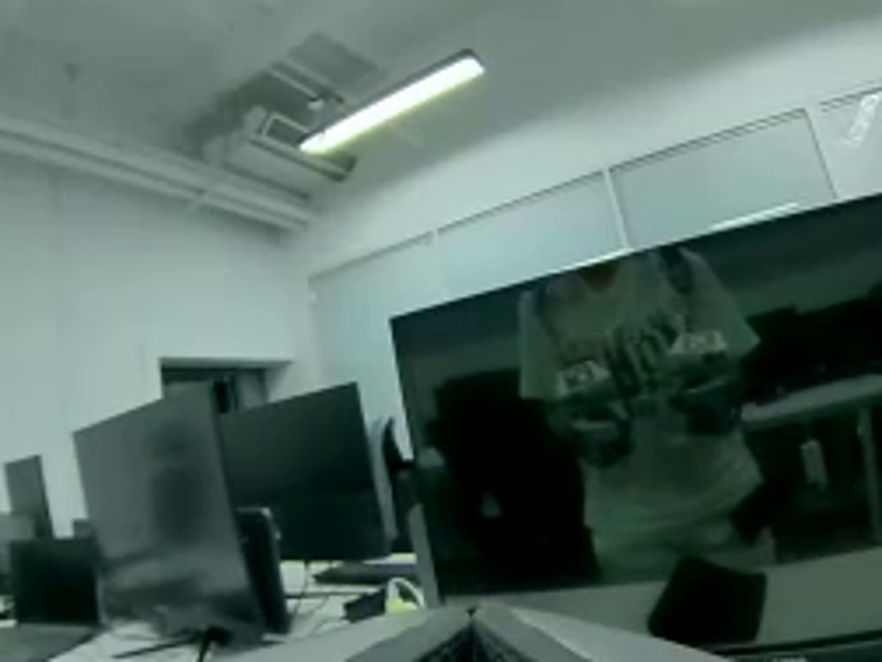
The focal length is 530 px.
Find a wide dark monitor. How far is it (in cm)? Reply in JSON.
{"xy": [295, 460], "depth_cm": 109.5}
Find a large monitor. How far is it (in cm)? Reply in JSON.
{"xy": [771, 443], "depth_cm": 36.4}
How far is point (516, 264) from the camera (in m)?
3.183
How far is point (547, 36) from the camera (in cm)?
302.6
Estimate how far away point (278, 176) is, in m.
3.558
